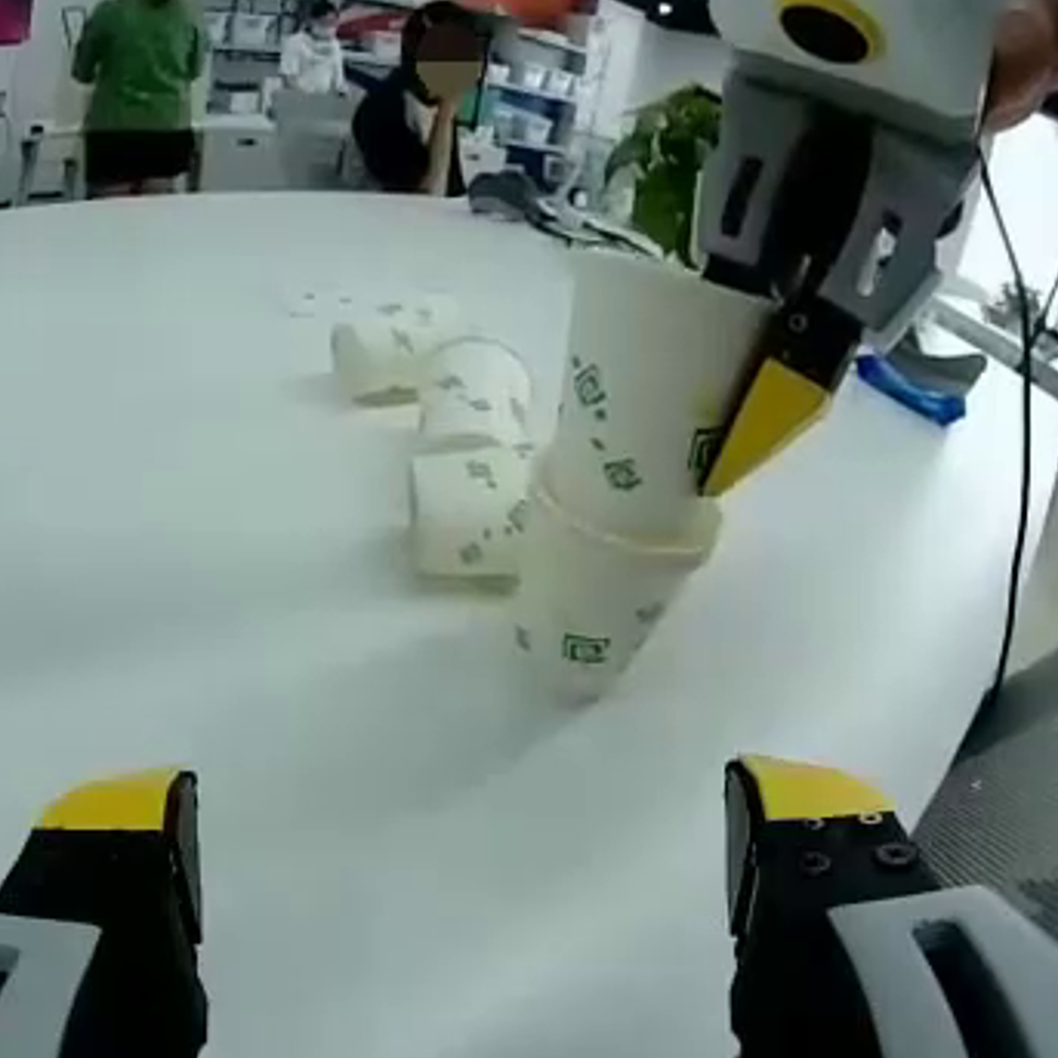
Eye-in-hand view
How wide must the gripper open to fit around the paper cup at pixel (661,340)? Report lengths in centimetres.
approx. 5.0cm
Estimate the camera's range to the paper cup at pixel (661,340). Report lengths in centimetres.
approx. 17.4cm
